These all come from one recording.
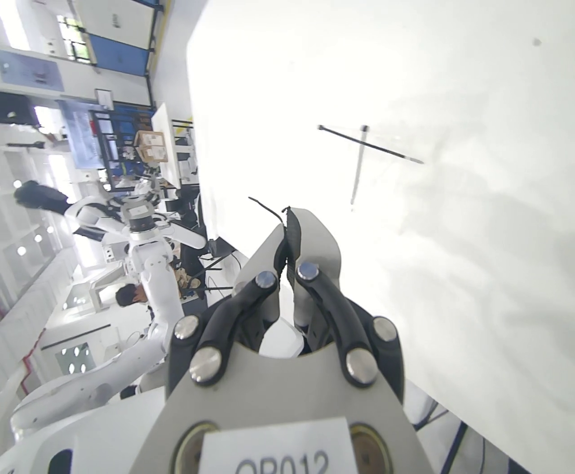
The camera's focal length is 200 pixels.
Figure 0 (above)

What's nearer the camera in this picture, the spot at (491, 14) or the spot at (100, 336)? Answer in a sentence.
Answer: The spot at (491, 14) is the nearer one.
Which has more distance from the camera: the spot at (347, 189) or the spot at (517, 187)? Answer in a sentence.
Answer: The spot at (347, 189), it's more distant.
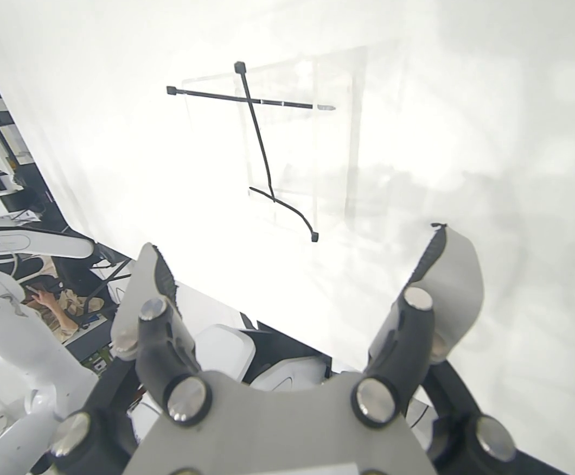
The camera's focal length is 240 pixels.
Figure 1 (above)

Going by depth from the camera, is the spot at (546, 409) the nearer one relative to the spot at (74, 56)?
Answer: yes
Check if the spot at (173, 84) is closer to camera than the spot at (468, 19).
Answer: no
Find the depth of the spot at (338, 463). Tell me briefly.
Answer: Maybe 50 millimeters.
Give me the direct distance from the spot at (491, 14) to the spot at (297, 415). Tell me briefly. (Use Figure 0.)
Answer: Roughly 234 millimeters.
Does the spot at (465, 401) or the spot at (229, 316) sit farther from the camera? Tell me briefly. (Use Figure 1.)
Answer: Probably the spot at (229, 316).
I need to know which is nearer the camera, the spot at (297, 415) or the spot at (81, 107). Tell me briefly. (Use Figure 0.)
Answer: The spot at (297, 415), it seems.
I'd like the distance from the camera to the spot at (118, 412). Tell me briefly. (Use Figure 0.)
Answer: Estimated at 372 millimeters.
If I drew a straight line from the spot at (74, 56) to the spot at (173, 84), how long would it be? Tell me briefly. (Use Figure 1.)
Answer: Best guess: 175 millimeters.
